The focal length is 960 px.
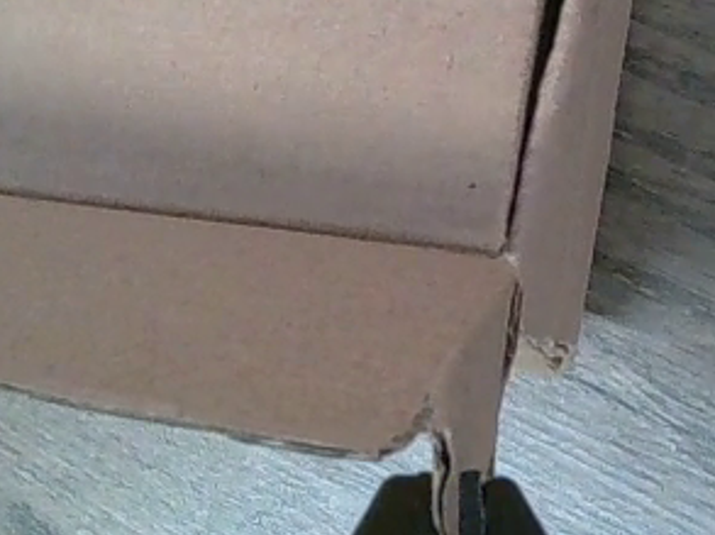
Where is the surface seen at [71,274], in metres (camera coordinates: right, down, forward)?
(-0.032, 0.001, 0.112)

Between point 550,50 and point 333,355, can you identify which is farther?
point 550,50

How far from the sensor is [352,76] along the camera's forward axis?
125 mm

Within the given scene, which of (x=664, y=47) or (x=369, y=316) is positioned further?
(x=664, y=47)

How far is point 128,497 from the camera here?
0.223 meters

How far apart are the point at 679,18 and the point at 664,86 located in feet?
0.044

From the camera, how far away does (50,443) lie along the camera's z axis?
23.3 centimetres

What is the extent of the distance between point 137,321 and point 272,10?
2.06 inches

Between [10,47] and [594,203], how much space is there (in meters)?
0.098

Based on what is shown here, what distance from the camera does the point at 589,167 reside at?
0.492 feet

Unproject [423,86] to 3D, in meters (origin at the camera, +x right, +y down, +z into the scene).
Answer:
(0.009, -0.023, 0.121)

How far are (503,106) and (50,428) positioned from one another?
0.157 metres

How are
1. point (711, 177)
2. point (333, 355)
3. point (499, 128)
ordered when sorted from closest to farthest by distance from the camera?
point (333, 355), point (499, 128), point (711, 177)

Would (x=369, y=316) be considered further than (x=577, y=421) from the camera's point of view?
No

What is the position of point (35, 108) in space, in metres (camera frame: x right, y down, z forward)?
(-0.046, -0.023, 0.140)

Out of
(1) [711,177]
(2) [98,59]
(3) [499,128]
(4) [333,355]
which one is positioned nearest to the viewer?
(4) [333,355]

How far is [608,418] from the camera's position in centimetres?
17.9

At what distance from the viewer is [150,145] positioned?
5.18 inches

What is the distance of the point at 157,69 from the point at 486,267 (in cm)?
5.7

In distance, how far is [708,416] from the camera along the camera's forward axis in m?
0.172

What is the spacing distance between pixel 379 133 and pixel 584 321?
0.253 ft

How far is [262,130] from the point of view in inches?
4.99

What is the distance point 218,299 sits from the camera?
105 mm
